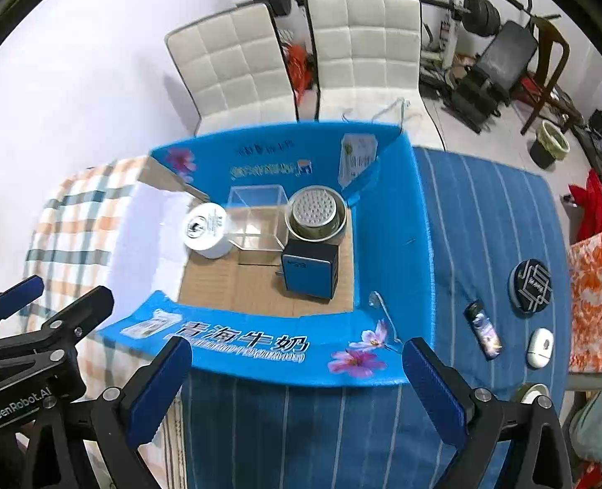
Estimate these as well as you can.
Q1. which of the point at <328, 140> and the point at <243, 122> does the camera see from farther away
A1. the point at <243, 122>

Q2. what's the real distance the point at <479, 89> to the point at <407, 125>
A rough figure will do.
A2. about 818 millimetres

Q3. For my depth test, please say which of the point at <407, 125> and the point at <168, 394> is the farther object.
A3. the point at <407, 125>

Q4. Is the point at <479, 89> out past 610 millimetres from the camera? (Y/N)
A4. Y

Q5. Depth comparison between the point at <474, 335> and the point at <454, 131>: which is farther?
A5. the point at <454, 131>

